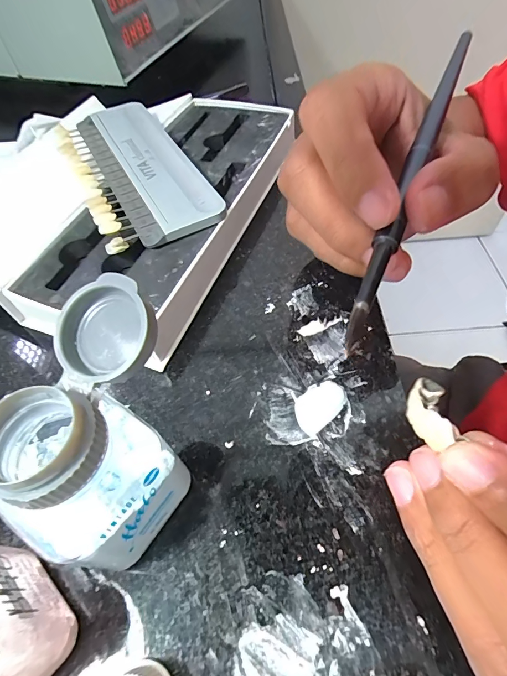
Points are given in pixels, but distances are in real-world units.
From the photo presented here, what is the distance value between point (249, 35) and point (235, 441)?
2.183ft

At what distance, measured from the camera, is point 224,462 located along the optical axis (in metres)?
0.148

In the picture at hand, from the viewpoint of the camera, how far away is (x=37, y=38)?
1.229 ft

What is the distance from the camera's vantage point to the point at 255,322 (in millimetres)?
187

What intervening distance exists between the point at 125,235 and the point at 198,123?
0.442 feet

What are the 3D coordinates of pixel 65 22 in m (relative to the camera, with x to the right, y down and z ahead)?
(-0.176, -0.296, 0.341)

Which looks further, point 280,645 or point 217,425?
point 217,425

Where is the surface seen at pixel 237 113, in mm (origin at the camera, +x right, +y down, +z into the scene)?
(-12, -168, 271)

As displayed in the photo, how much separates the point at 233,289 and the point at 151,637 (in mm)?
150

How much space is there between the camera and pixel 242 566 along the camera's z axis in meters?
0.127

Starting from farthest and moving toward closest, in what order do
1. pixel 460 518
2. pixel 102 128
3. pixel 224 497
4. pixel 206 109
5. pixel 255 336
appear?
pixel 206 109 → pixel 102 128 → pixel 255 336 → pixel 224 497 → pixel 460 518

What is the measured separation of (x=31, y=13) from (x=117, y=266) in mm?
313

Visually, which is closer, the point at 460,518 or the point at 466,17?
the point at 460,518

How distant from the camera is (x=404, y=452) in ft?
0.475

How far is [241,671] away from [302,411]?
0.088 m

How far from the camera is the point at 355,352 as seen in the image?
0.567 ft

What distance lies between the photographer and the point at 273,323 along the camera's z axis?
0.186 m

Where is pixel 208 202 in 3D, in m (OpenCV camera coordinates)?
(-0.024, -0.074, 0.198)

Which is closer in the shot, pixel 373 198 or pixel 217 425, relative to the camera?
pixel 373 198

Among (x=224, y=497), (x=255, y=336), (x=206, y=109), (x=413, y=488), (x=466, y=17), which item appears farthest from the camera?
(x=466, y=17)

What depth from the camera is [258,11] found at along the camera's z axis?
0.576 m

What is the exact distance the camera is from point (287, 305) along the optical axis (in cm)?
19.2
